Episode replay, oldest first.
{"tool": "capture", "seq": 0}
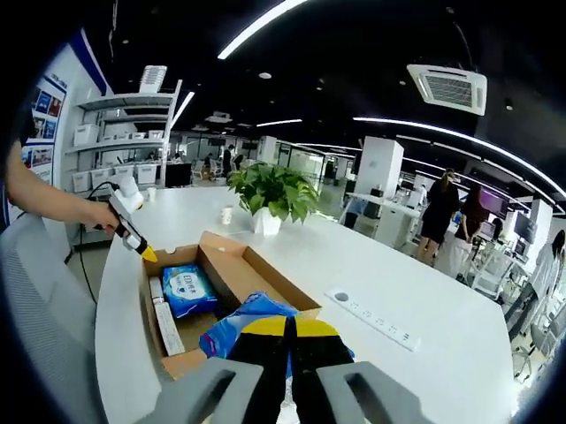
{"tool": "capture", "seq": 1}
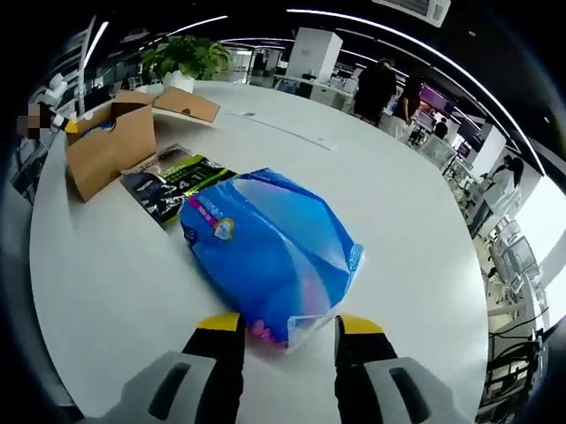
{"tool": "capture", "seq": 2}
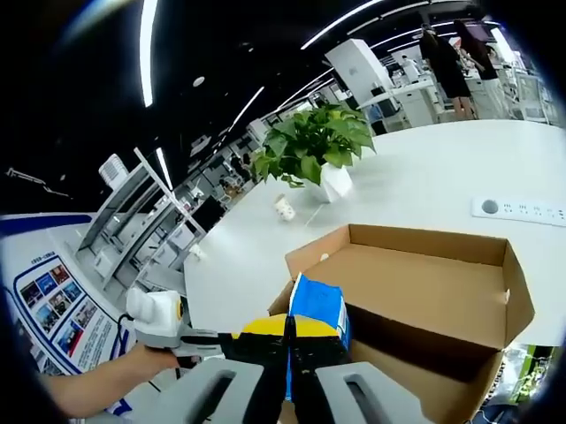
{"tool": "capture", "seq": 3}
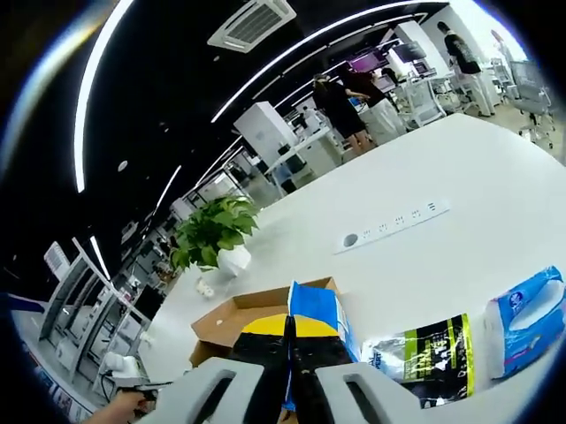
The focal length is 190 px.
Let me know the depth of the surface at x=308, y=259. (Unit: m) 0.50 m.
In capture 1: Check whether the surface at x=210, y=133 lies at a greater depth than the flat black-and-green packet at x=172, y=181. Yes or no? yes
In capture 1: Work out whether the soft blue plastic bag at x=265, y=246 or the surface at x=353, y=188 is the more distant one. The more distant is the surface at x=353, y=188.
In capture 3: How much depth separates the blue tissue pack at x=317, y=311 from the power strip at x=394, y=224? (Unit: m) Depth difference is 0.25 m.
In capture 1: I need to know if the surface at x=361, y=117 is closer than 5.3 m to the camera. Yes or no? yes
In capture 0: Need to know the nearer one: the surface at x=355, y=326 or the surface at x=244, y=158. The surface at x=355, y=326, I think.
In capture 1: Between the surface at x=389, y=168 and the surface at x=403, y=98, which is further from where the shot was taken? The surface at x=403, y=98, I'd say.
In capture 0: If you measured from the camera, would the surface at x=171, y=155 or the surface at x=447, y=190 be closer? Should be the surface at x=447, y=190.
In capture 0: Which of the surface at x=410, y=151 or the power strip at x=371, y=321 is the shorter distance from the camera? The power strip at x=371, y=321, it seems.
